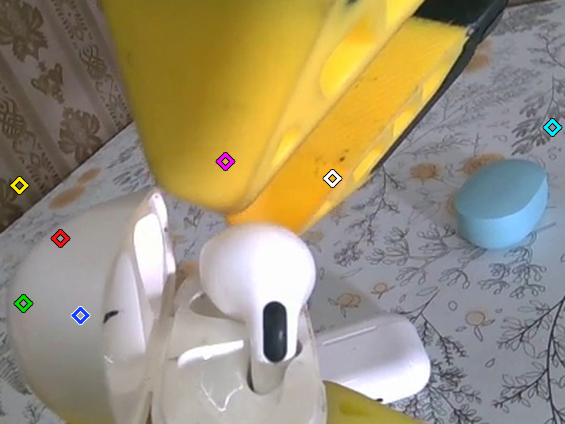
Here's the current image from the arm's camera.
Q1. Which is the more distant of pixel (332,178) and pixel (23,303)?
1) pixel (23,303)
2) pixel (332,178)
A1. 2

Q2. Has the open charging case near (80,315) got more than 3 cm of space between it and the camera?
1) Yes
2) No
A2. 1

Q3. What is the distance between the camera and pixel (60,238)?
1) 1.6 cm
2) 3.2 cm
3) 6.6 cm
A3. 3

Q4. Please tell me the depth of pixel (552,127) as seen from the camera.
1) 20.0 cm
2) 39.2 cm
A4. 2

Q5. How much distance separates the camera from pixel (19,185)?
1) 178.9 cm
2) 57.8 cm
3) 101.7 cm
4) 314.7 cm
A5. 2

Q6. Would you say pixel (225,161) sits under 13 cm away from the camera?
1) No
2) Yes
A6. 2

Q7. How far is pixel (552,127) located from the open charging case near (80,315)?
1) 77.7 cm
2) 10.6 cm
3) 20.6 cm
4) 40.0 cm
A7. 4

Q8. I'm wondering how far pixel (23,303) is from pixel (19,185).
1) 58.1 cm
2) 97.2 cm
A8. 1

